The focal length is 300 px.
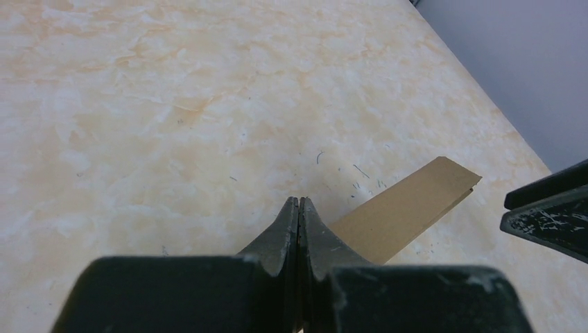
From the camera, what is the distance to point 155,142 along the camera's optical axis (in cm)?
28.8

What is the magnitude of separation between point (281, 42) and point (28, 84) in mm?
292

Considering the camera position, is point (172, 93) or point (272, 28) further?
point (272, 28)

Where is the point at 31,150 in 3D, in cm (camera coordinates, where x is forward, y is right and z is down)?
(24.6, -22.2, -1.4)

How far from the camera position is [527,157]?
50.3cm

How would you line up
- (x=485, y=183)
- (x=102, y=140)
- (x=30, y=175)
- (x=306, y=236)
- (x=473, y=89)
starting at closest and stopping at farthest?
1. (x=306, y=236)
2. (x=30, y=175)
3. (x=102, y=140)
4. (x=485, y=183)
5. (x=473, y=89)

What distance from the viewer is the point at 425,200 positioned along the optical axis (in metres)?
0.177

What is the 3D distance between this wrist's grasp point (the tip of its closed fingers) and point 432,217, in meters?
0.078

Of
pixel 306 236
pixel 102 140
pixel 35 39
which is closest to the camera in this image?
pixel 306 236

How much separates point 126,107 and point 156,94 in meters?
0.033

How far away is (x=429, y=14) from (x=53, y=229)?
0.787m

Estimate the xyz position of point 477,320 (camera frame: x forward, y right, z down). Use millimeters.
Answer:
(29, 18, 15)

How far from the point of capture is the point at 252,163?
0.313 m

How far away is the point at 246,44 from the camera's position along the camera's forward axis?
1.323 ft

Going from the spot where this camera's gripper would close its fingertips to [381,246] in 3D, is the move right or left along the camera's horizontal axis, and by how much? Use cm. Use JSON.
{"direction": "right", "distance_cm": 4.2}

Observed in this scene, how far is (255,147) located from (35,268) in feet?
0.666

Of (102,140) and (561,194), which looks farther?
(102,140)

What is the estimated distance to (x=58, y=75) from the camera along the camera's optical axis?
0.288 meters

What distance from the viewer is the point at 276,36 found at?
0.434m

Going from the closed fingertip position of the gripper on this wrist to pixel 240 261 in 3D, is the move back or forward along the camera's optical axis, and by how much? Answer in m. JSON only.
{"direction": "back", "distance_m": 0.116}

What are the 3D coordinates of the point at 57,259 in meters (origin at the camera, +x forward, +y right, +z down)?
(0.216, -0.176, 0.067)

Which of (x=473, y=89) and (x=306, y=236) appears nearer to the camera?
(x=306, y=236)

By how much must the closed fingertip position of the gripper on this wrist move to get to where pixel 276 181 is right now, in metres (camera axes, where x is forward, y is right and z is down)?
(0.163, -0.024, -0.004)

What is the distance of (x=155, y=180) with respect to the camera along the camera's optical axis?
269 mm

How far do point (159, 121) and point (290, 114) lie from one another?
147 millimetres

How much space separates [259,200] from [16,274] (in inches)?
7.28

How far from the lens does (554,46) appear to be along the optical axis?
0.518 metres
